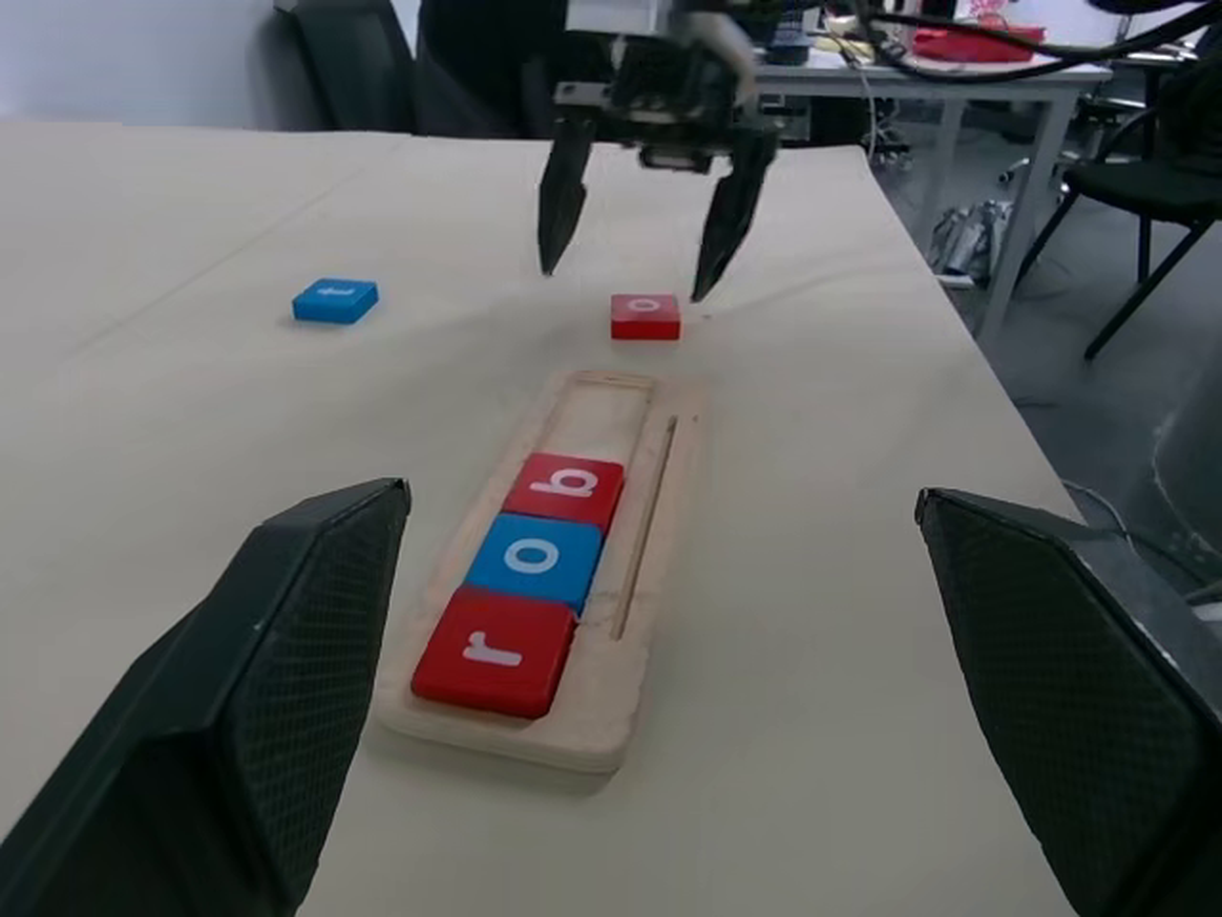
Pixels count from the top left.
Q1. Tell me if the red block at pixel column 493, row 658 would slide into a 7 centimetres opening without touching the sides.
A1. yes

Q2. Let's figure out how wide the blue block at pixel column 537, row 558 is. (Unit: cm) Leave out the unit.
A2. 3.2

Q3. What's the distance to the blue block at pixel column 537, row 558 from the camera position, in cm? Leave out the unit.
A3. 20.6

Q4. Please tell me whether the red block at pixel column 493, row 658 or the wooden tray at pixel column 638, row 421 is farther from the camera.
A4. wooden tray

